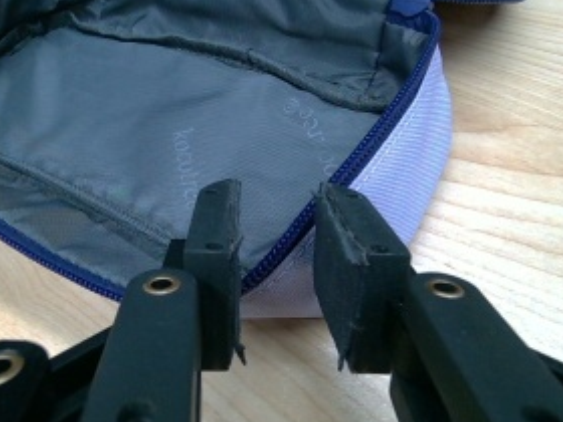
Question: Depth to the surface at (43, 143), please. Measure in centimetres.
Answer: 17.5 centimetres.

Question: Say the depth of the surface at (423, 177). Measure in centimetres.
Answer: 13.7 centimetres.

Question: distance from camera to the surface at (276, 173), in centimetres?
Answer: 16.1 centimetres.

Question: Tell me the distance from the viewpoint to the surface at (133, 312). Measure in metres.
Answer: 0.063 metres.

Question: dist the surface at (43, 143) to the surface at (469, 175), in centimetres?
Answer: 16.7 centimetres.

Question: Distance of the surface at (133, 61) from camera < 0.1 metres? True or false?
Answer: False.

